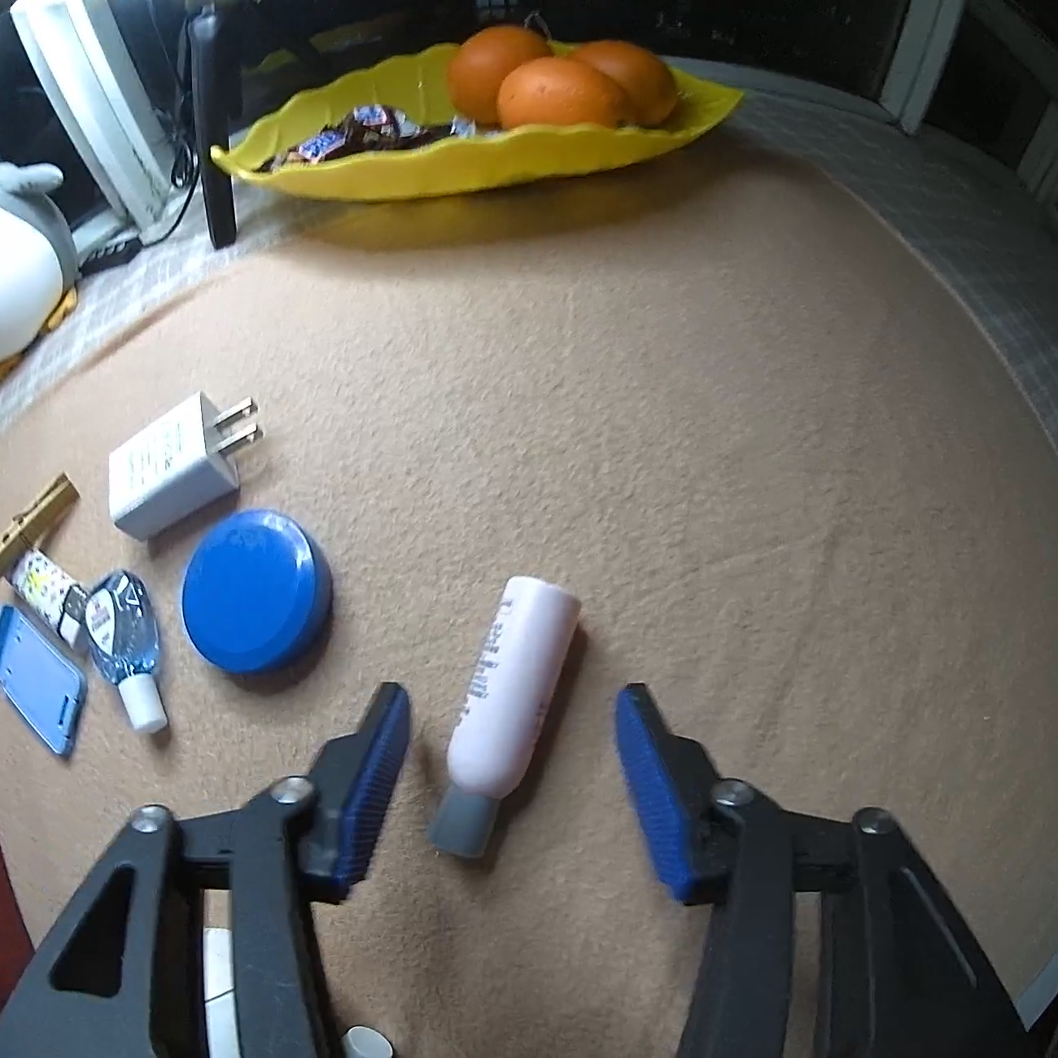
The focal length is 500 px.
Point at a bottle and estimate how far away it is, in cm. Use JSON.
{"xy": [518, 684], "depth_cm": 11.7}
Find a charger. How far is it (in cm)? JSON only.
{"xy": [172, 477], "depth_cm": 13.7}
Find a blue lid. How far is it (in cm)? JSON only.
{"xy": [257, 591], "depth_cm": 13.2}
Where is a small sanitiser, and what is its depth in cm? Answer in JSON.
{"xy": [123, 631], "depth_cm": 12.9}
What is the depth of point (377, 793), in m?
0.085
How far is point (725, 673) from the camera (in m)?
0.134
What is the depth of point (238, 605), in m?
0.131
